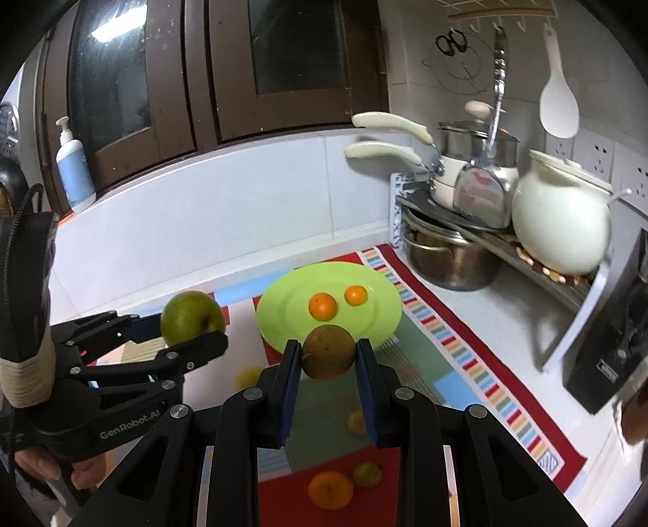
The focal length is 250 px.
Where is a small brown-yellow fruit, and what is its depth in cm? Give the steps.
Position in the image: (329, 346)
Edge pixels: (327, 380), (330, 324)
Span in the image = sqrt((330 - 327)^2 + (380 - 324)^2) = 56 px
Real span: about 2.6 cm
Depth = focal length * real span / span in the image = 250 * 2.6 / 56 = 11.6 cm
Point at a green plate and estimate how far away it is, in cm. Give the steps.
Position in the image: (284, 317)
Edge pixels: (257, 309), (400, 302)
Span in the image = sqrt((400 - 257)^2 + (309 - 302)^2) = 143 px
Real span: about 22.1 cm
Depth = focal length * real span / span in the image = 250 * 22.1 / 143 = 38.6 cm
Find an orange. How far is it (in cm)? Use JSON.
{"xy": [329, 489], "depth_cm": 15.6}
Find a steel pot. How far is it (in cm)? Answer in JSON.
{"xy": [453, 262], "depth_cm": 36.9}
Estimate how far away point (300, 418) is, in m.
0.250
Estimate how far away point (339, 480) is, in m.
0.166
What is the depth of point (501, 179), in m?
0.253
